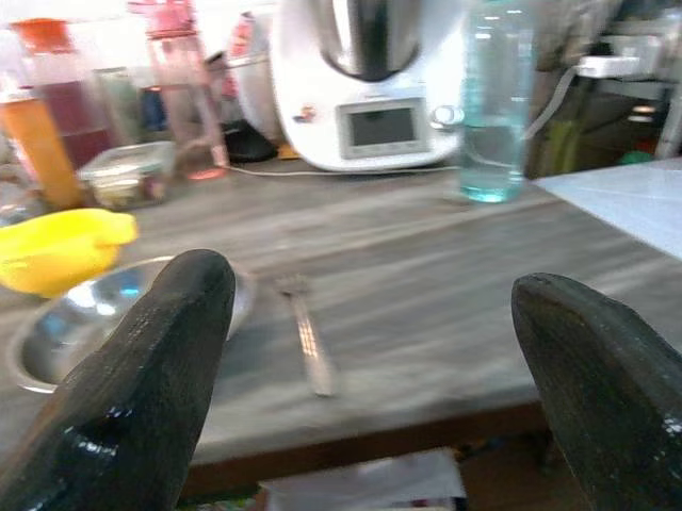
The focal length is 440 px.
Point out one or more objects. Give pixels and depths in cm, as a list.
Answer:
- steel plate (64, 320): 31.3 cm

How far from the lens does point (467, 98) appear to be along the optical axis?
0.450m

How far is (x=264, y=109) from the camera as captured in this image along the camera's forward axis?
74.1 centimetres

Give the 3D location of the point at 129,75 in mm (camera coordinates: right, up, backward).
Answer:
(-371, 309, -739)

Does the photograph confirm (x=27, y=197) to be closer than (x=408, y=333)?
No

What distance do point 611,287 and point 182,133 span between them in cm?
60.1

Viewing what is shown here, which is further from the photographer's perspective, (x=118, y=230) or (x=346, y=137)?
(x=346, y=137)

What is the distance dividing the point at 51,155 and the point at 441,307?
52.6 centimetres

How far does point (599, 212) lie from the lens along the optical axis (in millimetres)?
449

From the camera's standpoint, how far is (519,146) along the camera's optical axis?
0.463 metres

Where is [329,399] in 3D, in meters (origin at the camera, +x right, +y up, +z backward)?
(-0.008, -0.086, -0.252)

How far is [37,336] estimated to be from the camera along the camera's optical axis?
0.953 feet

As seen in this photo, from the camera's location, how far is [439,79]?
60.2 cm

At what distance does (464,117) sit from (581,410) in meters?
0.434

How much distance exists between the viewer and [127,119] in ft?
2.450

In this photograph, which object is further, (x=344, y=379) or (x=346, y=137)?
(x=346, y=137)

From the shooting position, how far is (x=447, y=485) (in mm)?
670

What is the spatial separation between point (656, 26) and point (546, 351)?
29.11 inches
